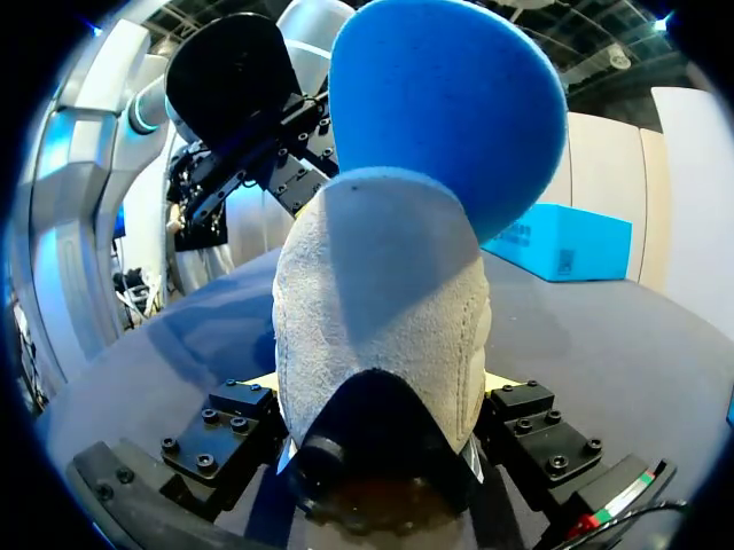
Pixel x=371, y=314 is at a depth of 6 cm.
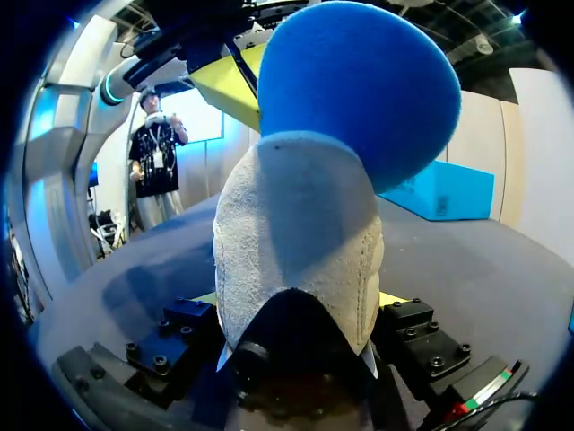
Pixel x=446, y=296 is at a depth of 14 cm.
